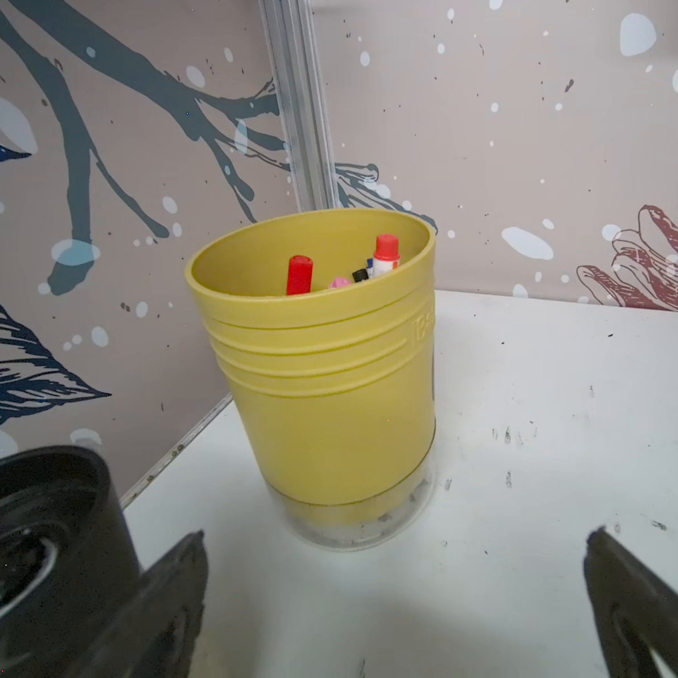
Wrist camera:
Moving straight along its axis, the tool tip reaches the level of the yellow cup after 66 millimetres.
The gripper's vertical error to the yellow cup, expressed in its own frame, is 12 millimetres up.
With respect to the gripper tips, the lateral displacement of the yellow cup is 25 millimetres left.
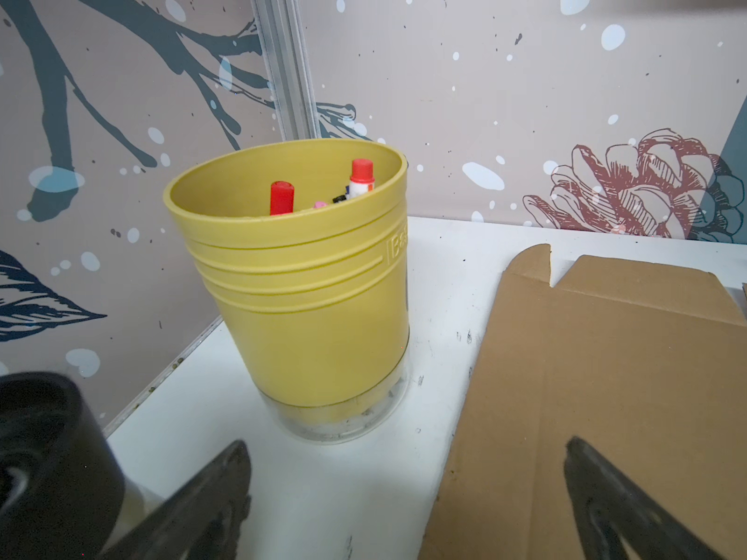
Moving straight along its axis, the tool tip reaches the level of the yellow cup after 54 millimetres.
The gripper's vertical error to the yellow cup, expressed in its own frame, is 30 millimetres up.
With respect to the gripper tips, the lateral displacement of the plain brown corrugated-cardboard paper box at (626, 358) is 181 millimetres right.
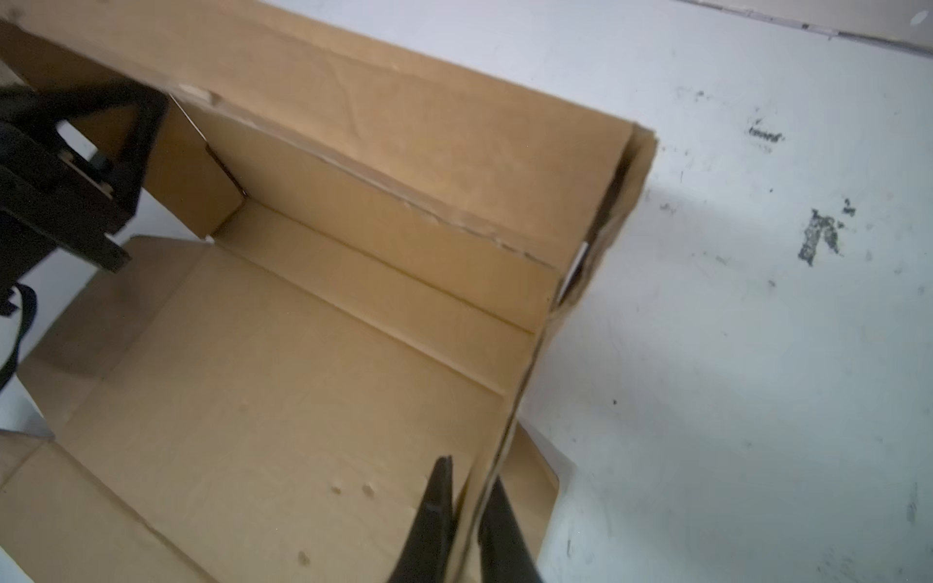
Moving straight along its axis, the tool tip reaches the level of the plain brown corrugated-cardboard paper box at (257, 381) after 108 millimetres.
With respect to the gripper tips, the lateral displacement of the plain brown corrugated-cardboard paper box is 136 millimetres left.
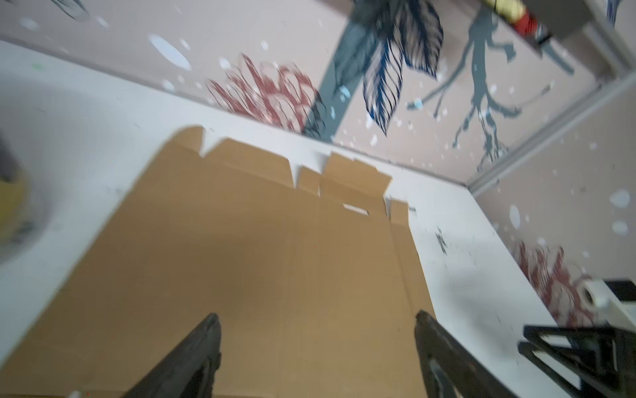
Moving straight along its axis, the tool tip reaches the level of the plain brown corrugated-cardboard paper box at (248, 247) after 180 millimetres.
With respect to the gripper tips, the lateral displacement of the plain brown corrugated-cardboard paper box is 89 millimetres left.
